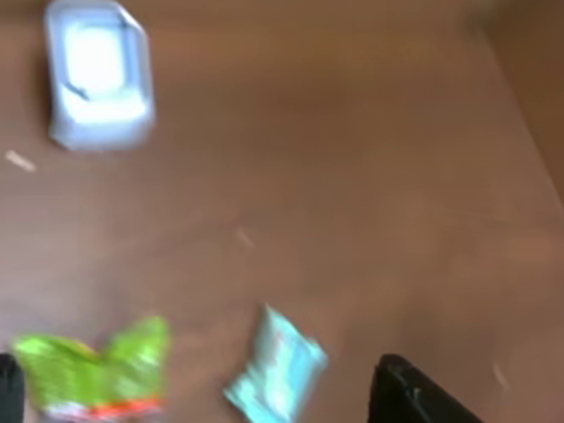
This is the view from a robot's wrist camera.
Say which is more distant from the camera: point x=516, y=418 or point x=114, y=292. Point x=516, y=418.
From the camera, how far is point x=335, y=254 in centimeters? Roughly 71.7 cm.
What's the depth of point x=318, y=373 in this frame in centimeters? Roughly 64.8 cm.
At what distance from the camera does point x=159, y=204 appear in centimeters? Roughly 60.1 cm.
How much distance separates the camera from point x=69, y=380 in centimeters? Roughly 45.5 cm.
